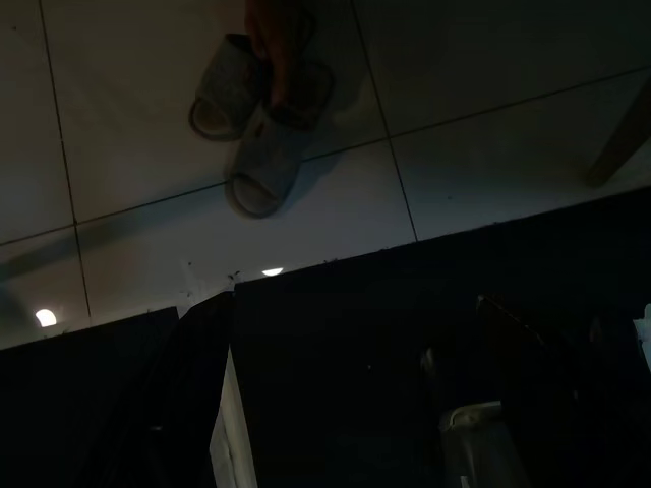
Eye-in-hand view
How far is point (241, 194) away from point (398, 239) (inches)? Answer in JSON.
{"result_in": 9.8}

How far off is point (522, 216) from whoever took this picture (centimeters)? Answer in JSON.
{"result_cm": 61.3}

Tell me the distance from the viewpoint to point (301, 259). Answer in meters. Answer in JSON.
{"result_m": 0.634}

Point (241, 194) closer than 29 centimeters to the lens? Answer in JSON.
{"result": false}

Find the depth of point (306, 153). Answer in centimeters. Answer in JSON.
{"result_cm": 65.1}

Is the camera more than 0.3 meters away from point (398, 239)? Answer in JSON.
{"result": true}

